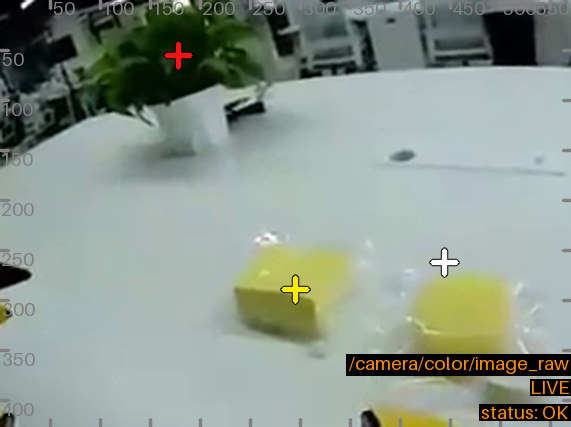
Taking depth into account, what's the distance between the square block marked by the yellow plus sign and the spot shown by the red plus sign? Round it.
They're about 0.57 m apart.
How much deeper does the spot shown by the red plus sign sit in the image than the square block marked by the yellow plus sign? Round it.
My estimate is 0.39 m.
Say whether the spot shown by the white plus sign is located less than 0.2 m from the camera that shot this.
nope
